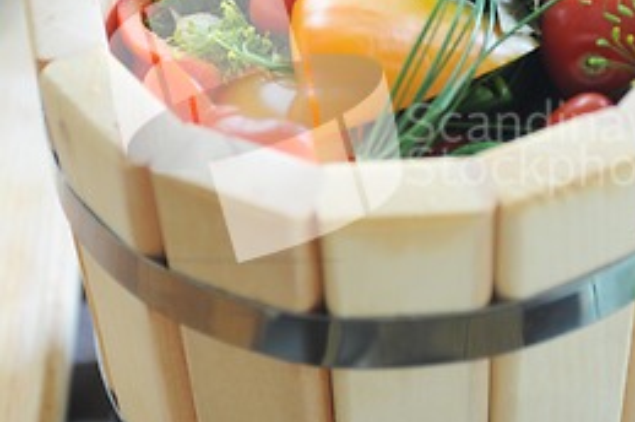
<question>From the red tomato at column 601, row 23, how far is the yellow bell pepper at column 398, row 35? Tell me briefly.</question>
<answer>Approximately 0.074 meters.</answer>
